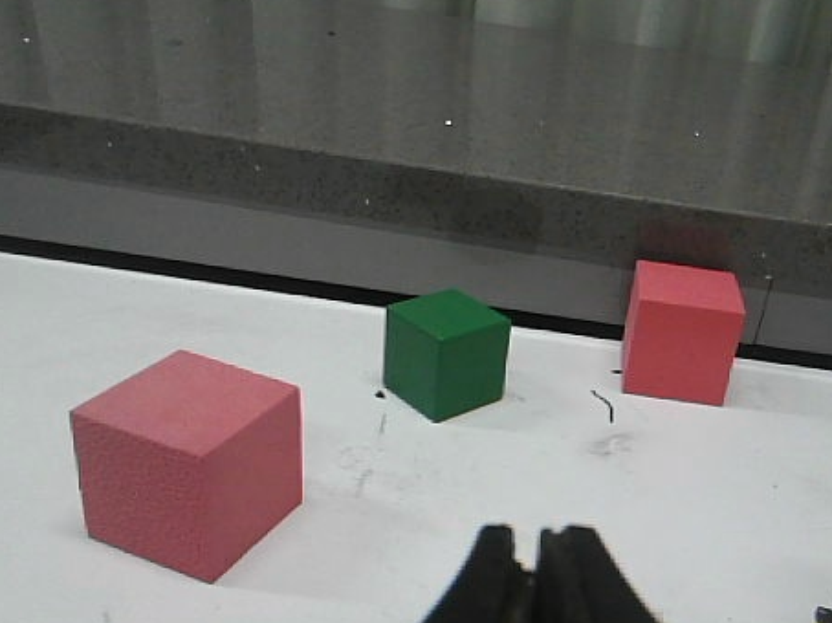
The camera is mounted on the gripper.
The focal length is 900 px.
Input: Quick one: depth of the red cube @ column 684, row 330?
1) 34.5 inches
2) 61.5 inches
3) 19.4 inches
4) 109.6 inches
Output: 3
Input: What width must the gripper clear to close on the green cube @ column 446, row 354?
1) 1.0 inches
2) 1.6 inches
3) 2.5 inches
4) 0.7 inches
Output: 3
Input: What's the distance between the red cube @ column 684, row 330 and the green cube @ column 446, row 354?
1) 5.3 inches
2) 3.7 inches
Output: 1
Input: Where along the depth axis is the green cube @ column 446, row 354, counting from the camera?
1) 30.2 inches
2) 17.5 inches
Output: 2
